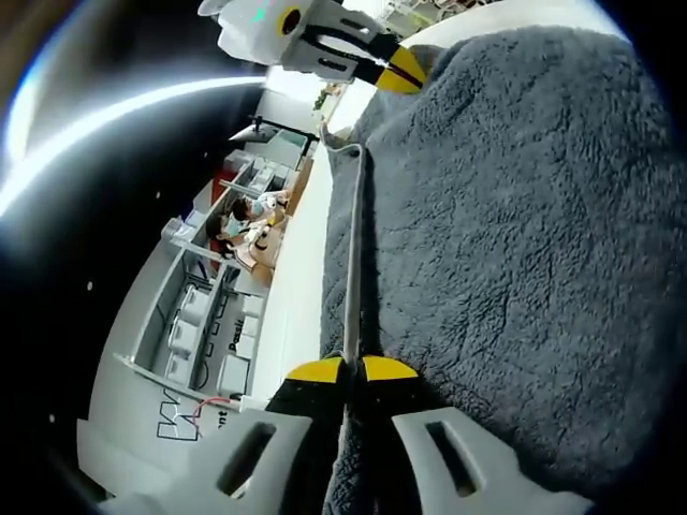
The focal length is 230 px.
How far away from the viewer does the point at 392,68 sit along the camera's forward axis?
139 millimetres

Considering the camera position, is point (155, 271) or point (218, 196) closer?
point (155, 271)

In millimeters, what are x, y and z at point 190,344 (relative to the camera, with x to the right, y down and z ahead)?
(-1391, 776, 1539)

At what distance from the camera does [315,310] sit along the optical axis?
0.254 meters

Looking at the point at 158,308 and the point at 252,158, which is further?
the point at 252,158

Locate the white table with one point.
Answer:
(292, 280)

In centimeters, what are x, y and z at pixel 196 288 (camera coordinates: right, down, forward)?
(-197.0, 40.4, 246.9)

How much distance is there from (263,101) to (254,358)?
555.3cm

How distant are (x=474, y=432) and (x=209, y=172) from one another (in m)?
4.935

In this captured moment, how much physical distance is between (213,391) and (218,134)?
14.048 feet

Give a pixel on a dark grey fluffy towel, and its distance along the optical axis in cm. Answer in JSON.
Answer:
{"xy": [505, 226], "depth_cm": 6.6}

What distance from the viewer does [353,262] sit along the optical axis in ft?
0.489

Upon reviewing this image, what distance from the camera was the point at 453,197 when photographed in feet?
0.321

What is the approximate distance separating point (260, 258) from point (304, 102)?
4773 millimetres

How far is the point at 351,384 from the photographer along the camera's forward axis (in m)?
0.099

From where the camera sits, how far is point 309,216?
0.561m

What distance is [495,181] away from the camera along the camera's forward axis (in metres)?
0.074

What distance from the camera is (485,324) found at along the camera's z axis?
0.063 m

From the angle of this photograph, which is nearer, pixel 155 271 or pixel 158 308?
pixel 158 308
